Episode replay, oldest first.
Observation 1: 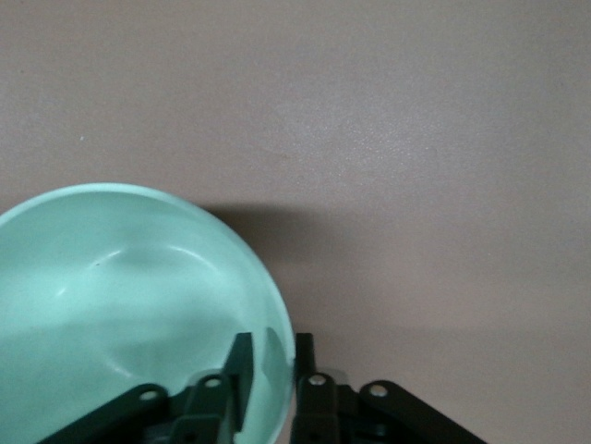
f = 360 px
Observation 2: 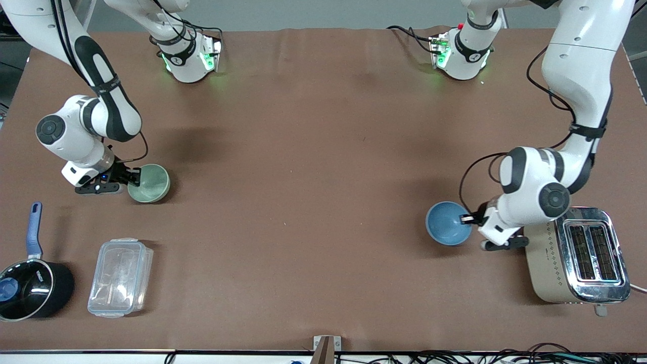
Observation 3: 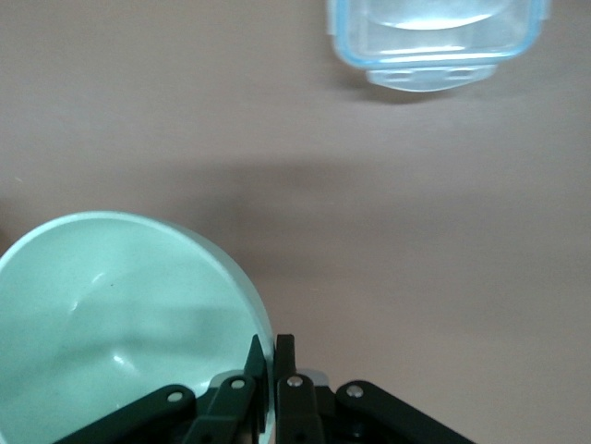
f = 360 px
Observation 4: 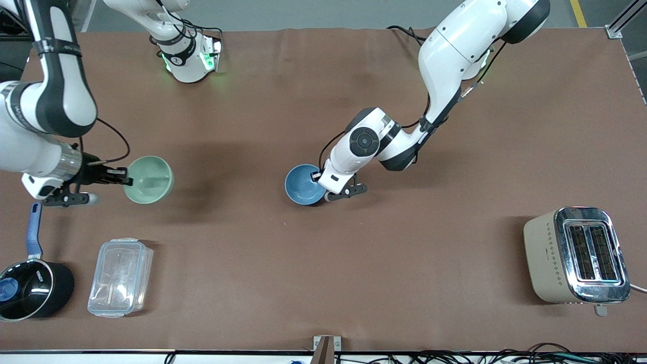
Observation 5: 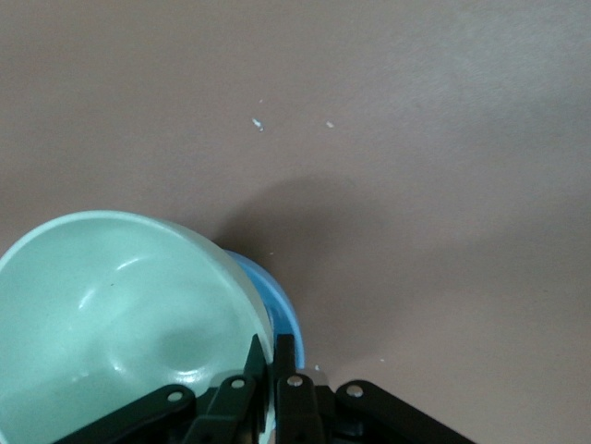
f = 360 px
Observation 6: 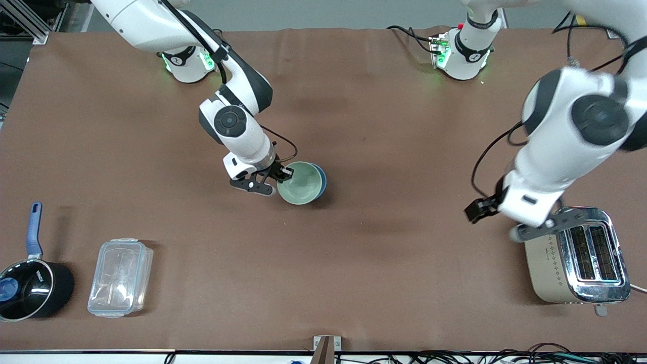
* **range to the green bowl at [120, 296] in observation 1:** 17.5 centimeters.
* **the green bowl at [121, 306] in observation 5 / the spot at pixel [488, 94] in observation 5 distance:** 24.6 centimeters.
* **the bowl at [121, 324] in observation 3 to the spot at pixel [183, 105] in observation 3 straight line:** 22.8 centimeters.
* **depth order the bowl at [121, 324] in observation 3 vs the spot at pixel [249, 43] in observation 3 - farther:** The spot at pixel [249, 43] in observation 3.
